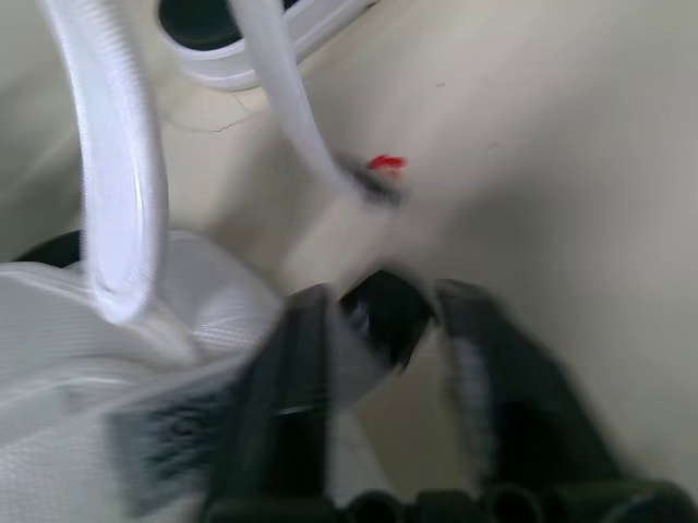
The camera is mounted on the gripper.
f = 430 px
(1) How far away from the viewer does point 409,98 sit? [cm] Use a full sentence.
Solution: In this image, the depth of point 409,98 is roughly 15.5 cm.
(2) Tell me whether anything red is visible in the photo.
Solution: Yes, a small red spot.
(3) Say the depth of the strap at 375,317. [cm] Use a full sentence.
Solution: In camera coordinates, the strap at 375,317 has a depth of 9.8 cm.
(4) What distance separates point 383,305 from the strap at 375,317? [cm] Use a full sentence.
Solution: Taking depth into account, point 383,305 and the strap at 375,317 are 0.3 cm apart.
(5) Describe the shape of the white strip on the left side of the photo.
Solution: It is a long, curved band with a rounded lower end.
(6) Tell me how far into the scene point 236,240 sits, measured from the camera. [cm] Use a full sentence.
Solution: The photo places point 236,240 at a depth of 15.3 cm.
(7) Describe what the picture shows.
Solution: A blurry close-up shows dark gripper fingers over a pale surface, with white fabric-like items and straps on the left, a small black object between the fingers and a bit of red near the end of a white strap.
